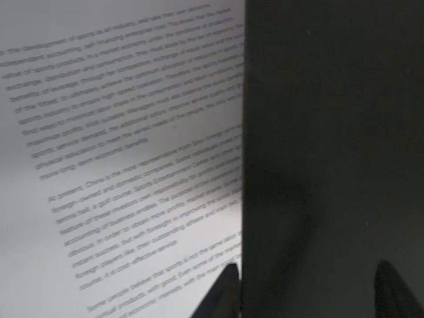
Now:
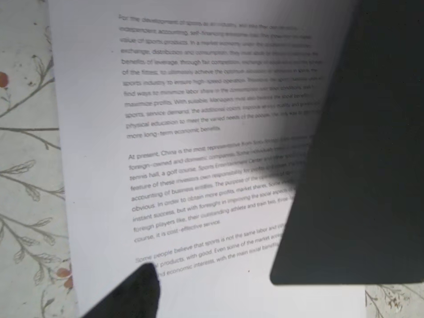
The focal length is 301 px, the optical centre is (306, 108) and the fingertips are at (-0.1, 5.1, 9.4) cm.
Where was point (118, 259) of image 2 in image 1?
[66, 314]
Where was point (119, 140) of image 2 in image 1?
[32, 185]
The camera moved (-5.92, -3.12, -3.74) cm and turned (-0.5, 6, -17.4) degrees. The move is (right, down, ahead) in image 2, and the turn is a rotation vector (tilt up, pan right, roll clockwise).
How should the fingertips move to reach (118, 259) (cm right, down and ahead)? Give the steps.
Match in image 1: (66, 314)
Lens distortion: small
Without the rotation = (66, 314) rotated by (0.5, -6, 17.4) degrees = (-47, 238)
Disparity in x = -47 - 118 = -165 px
Pixels from centre = -47 - 306 = -353 px
Depth = (focal length * move right - pixels from centre * move ahead) / disparity = (301 * (-5.92) - (-353) * (-3.74)) / (-165) = (-1781.92 - 1320.22) / (-165) = -3102.14 / (-165) = 18.8 cm
Right of the camera ~ -11.8 cm
Down from the camera ~ 8.9 cm
From the fingertips = (right, down, depth) - fingertips = (-11.8, 8.9, 18.8) - (-0.1, 5.1, 9.4) = (-11.7, 3.8, 9.4) cm
Would closing now pinch that exact spot? no
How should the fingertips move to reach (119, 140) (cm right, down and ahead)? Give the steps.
Match in image 1: (32, 185)
Lens distortion: small
Without the rotation = (32, 185) rotated by (0.5, -6, 17.4) degrees = (-43, 91)
Disparity in x = -43 - 119 = -162 px
Pixels from centre = -43 - 306 = -349 px
Depth = (focal length * move right - pixels from centre * move ahead) / disparity = (301 * (-5.92) - (-349) * (-3.74)) / (-162) = (-1781.92 - 1305.26) / (-162) = -3087.18 / (-162) = 19.1 cm
Right of the camera = (x - centre x) * depth / focal length = (119 - 306) * 19.1 / 301 = -11.9 cm
Down from the camera = (y - centre y) * depth / focal length = (140 - 108) * 19.1 / 301 = 2.0 cm
From the fingertips = (right, down, depth) - fingertips = (-11.9, 2.0, 19.1) - (-0.1, 5.1, 9.4) = (-11.8, -3.1, 9.7) cm
Would closing now pinch that exact spot? no
